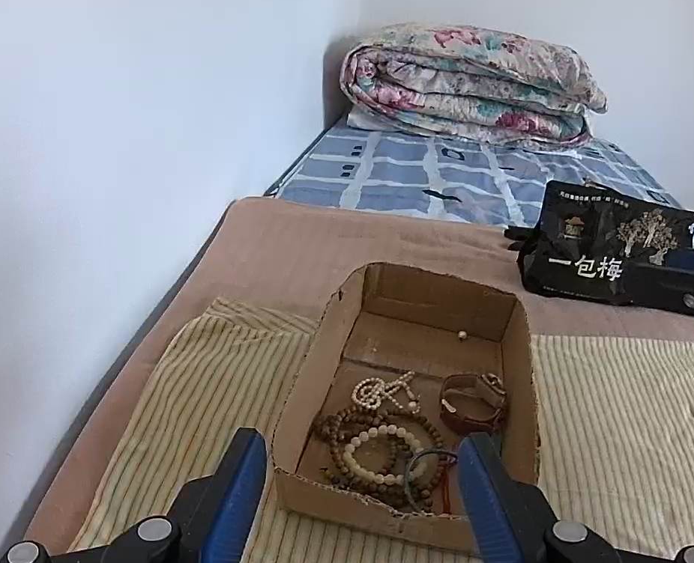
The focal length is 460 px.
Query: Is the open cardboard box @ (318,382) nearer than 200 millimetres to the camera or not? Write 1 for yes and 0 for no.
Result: 0
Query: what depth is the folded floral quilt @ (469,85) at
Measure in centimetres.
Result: 114.6 centimetres, roughly.
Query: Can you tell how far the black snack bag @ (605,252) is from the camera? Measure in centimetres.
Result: Depth: 52.2 centimetres.
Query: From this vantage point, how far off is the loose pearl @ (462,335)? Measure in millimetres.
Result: Roughly 460 millimetres from the viewpoint.
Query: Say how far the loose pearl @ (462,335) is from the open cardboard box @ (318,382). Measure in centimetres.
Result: Just about 17.0 centimetres.
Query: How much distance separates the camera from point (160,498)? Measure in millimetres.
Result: Approximately 296 millimetres.
